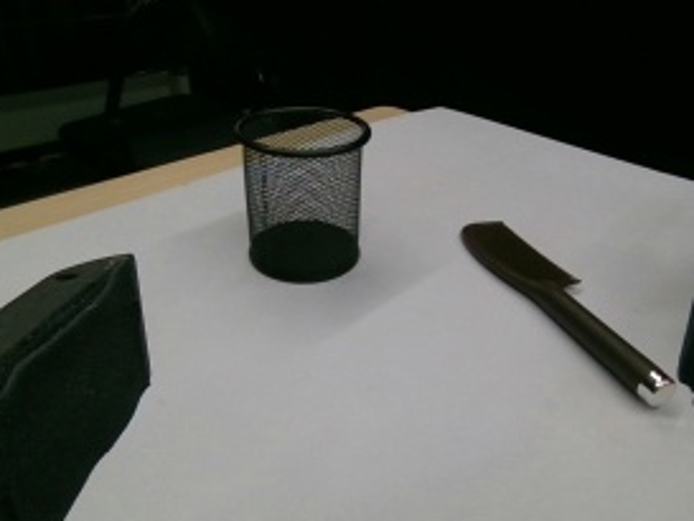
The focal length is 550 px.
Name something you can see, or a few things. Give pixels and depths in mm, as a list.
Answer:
- comb (563, 306): 351 mm

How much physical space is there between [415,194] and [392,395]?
0.858ft

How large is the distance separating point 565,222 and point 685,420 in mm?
230

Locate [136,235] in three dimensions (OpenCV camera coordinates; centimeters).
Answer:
(-16.5, -2.0, 44.3)

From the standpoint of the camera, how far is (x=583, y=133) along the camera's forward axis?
51.35 inches

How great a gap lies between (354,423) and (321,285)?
126 mm

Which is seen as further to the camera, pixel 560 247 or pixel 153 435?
pixel 560 247

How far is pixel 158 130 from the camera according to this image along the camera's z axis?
124.2cm

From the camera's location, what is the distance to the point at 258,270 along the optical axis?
404 millimetres

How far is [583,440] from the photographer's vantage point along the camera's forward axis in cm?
27.7

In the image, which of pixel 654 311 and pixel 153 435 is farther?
pixel 654 311

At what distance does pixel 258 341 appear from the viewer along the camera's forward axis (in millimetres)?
338

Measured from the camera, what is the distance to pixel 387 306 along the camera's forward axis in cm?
37.1

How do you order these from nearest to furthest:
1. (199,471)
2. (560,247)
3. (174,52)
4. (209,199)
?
(199,471) → (560,247) → (209,199) → (174,52)

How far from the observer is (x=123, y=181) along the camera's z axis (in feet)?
1.88

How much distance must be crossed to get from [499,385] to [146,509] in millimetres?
191

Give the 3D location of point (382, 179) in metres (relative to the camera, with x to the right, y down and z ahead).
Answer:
(0.036, -0.080, 0.549)

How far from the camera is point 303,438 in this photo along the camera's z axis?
27.7 centimetres
